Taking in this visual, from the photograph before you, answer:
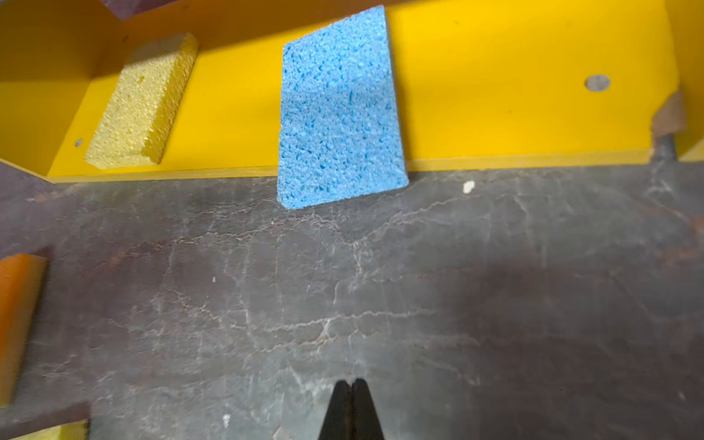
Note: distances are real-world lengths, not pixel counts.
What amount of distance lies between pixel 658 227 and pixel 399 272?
114 millimetres

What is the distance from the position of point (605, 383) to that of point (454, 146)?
0.117m

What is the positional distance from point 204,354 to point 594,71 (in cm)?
26.1

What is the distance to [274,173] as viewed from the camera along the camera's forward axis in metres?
0.211

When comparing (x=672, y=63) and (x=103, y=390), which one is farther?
(x=103, y=390)

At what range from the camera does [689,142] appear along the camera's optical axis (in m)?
0.132

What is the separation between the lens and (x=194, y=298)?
0.662 feet

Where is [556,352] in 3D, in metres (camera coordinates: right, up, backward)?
(0.088, -0.053, -0.130)

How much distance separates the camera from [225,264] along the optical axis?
8.00 inches

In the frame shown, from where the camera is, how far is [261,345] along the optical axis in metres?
0.174

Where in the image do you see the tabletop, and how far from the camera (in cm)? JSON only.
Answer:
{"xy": [525, 315], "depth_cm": 13.8}

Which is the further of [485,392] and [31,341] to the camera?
[31,341]

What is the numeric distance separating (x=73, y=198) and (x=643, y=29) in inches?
17.59

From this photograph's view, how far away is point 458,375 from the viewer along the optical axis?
0.453ft

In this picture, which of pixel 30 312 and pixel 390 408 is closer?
pixel 390 408

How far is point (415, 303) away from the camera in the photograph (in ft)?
0.509

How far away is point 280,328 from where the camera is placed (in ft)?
0.571

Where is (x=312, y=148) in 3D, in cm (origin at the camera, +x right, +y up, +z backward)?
(-2.4, 4.0, -17.9)
